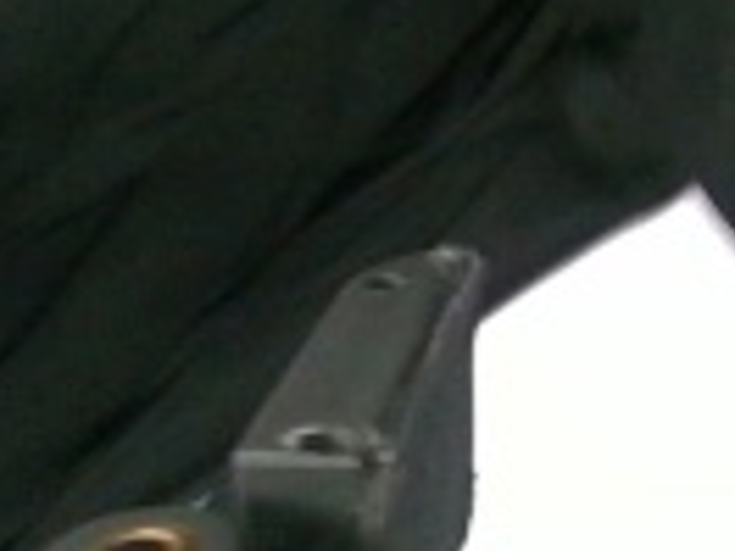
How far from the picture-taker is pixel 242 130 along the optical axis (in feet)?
0.723

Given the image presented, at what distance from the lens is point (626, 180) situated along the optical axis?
0.547 feet

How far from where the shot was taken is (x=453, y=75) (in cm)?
19.6

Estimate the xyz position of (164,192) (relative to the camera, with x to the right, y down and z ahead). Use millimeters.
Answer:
(-34, -15, 226)

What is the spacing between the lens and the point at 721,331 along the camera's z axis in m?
0.149

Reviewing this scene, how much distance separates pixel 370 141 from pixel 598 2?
0.143 feet

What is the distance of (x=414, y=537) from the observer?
0.081 m

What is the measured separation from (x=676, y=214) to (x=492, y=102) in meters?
0.041

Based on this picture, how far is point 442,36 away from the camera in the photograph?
200 mm

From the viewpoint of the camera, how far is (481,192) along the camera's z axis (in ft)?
0.601

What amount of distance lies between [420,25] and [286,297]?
50 millimetres

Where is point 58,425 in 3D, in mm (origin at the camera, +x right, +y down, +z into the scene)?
(-49, 25, 217)

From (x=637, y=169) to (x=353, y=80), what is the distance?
61mm

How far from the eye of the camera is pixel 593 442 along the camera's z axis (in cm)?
15.3

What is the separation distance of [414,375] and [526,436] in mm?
78

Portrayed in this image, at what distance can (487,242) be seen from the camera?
17.8 centimetres

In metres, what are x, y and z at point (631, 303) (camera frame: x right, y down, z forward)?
(0.035, 0.004, 0.158)
